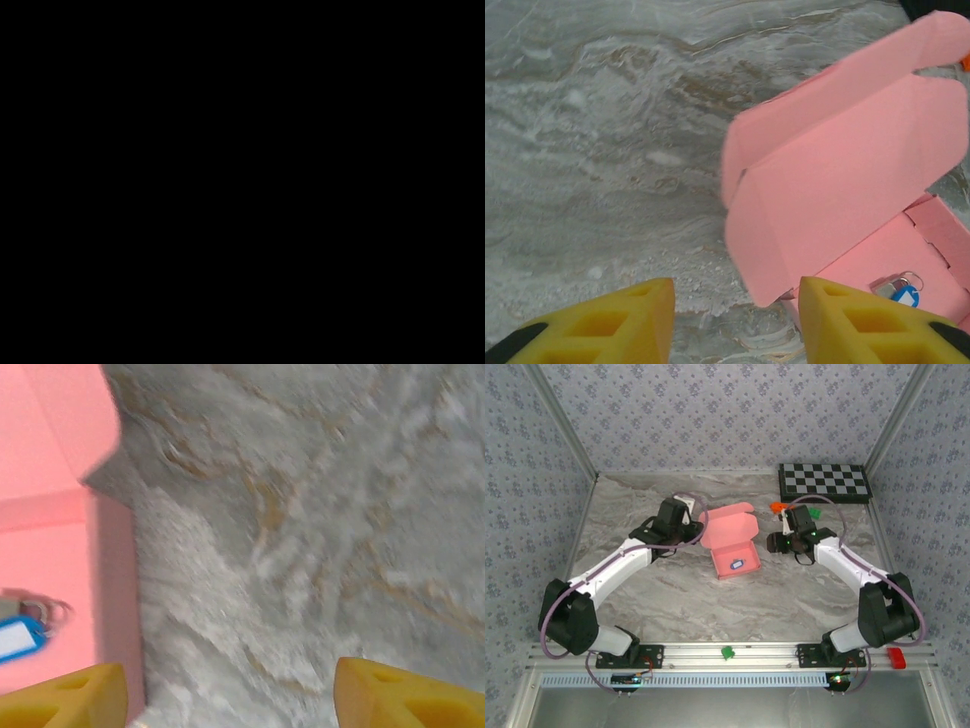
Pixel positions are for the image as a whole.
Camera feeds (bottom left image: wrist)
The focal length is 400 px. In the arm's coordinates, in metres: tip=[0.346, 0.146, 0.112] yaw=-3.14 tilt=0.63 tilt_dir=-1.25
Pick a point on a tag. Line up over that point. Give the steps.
Tag: at (2, 643)
Where the gripper would land: (274, 634)
Offset right in the picture ≈ -0.141 m
Offset up in the picture ≈ -0.005 m
Picture right, in the arm's axes = (cos(yaw), sin(yaw)) = (cos(-3.14), sin(-3.14)) = (-1.000, -0.002)
Picture up, in the arm's axes = (-sin(yaw), cos(yaw)) = (0.002, -1.000)
Move = offset right * picture right + offset up * picture up = -0.141 * (-1.000, -0.002) + (-0.005) * (0.002, -1.000) = (0.141, 0.005) m
New position = tip + move = (0.346, 0.146) + (0.141, 0.005) = (0.487, 0.151) m
Length of the move = sqrt(0.141^2 + 0.005^2) = 0.141 m
Lined up to begin with (within 0.02 m)? 0.141 >= 0.02, so no
